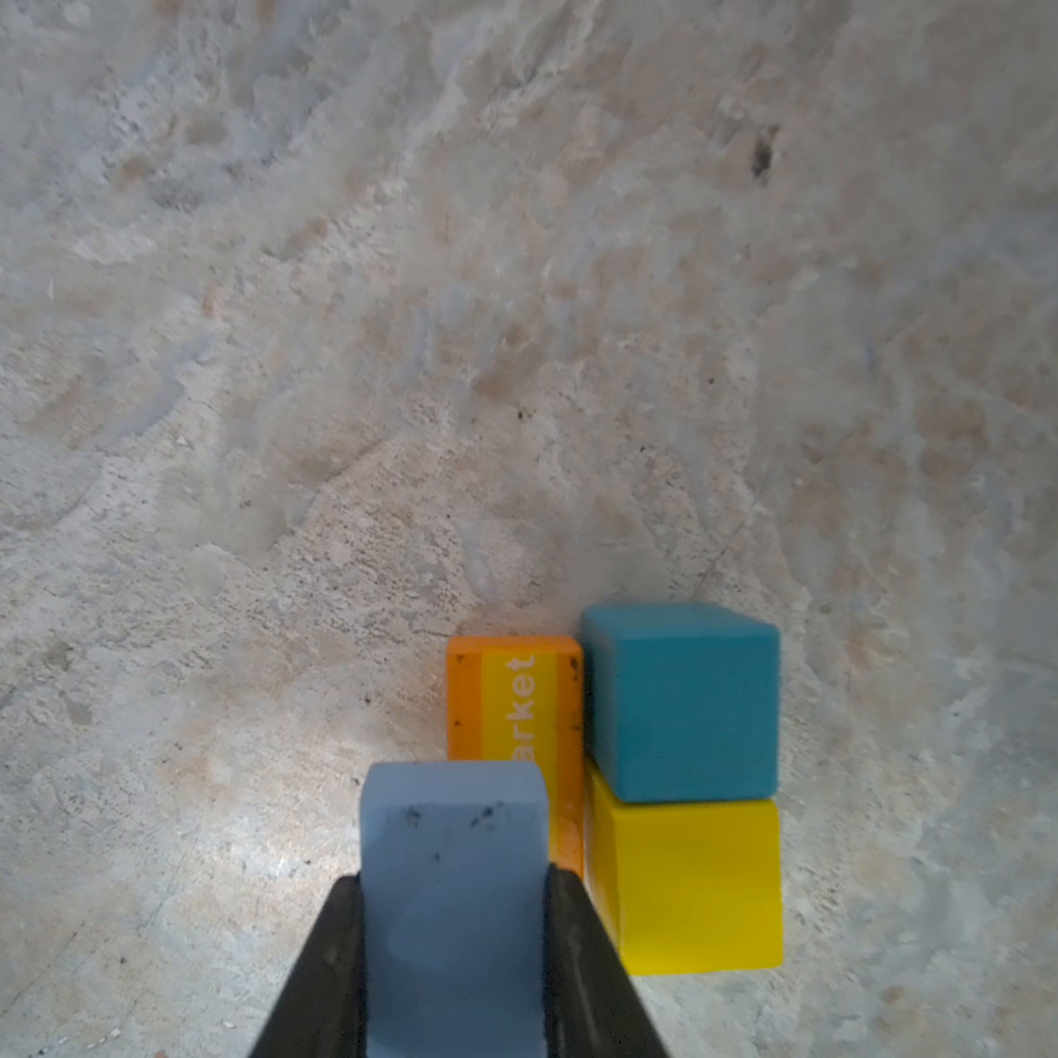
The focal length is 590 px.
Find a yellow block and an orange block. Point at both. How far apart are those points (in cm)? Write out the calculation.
Yellow block: pixel (685, 884), depth ~ 10.9 cm
Orange block: pixel (513, 702), depth ~ 12.2 cm
Gap in the image plane ~ 4.2 cm
Depth gap = 12.2 - 10.9 = 1.3 cm
Total distance = sqrt(gap in the image plane**2 + depth gap**2) = sqrt(4.2**2 + 1.3**2) = 4.4 cm
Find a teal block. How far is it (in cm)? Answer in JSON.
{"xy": [681, 702], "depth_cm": 10.6}
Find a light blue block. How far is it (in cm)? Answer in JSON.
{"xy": [454, 860], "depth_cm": 8.9}
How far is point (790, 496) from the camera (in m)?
0.132
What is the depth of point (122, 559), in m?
0.135
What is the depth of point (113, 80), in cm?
12.7
